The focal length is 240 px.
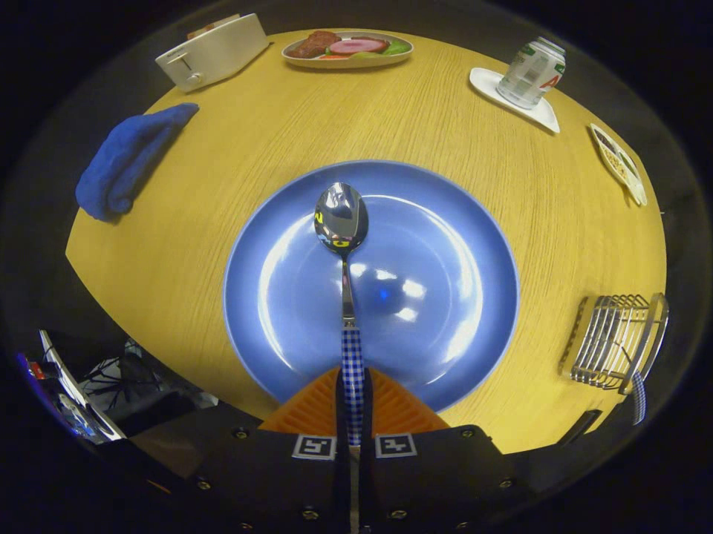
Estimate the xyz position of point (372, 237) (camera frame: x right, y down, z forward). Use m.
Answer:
(0.011, -0.023, 0.166)

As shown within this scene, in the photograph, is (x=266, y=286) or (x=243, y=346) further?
(x=266, y=286)

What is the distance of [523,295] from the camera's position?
0.162m

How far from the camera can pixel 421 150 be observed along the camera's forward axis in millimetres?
184

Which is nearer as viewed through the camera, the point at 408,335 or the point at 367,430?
the point at 367,430

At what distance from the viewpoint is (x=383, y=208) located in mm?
166

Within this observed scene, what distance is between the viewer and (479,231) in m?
0.154

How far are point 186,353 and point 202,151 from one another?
0.244 m

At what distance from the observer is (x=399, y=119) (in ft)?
0.625

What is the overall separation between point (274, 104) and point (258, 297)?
0.247 m

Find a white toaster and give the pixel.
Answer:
(212, 52)

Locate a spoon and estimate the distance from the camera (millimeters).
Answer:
(343, 222), 154 millimeters

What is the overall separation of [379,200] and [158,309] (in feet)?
0.790

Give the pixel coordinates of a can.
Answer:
[530,72]

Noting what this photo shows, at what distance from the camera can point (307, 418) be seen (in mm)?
82

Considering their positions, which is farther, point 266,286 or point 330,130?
point 330,130

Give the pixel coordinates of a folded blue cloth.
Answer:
(128, 160)

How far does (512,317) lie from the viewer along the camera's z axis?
136mm

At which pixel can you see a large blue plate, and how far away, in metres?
[463,296], 0.157 metres

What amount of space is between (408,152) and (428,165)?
0.022m

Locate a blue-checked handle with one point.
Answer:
(639,397)

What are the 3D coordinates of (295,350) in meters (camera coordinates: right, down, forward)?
(-0.043, 0.067, 0.155)

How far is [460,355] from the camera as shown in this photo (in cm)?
14.8
